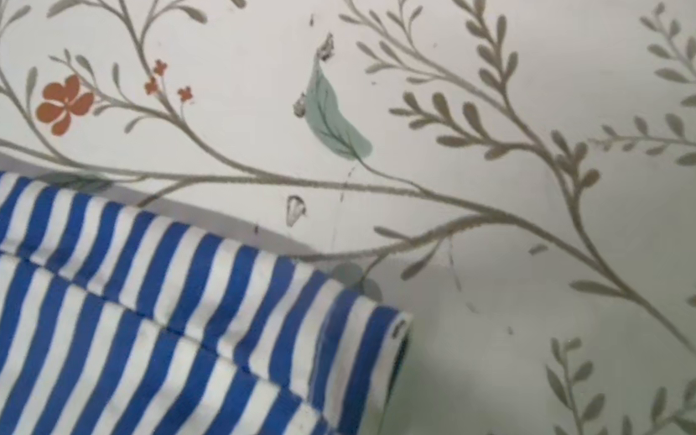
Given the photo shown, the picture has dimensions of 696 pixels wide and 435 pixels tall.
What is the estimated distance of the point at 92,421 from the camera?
139mm

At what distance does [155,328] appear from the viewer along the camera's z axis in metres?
0.138

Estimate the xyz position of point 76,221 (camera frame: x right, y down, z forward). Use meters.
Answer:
(-0.068, 0.000, 0.147)

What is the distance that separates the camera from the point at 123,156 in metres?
0.149

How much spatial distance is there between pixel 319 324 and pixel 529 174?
56 mm

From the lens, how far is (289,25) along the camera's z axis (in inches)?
5.65

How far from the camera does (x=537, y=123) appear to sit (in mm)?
125

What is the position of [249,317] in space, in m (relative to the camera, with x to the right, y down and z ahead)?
(-0.022, 0.020, 0.133)

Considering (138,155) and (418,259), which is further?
(138,155)

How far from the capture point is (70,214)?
0.147m

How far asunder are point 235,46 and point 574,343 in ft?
0.345

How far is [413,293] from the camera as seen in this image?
0.415 ft

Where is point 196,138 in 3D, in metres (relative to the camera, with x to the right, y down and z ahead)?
(-0.038, -0.019, 0.145)

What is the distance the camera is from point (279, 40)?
0.144 m

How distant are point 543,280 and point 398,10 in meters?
0.070

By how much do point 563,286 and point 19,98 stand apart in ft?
0.489

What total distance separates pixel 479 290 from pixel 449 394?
0.021 m

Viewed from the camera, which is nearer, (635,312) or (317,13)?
(635,312)

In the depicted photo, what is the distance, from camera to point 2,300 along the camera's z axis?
148mm

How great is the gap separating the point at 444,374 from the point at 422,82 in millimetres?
62
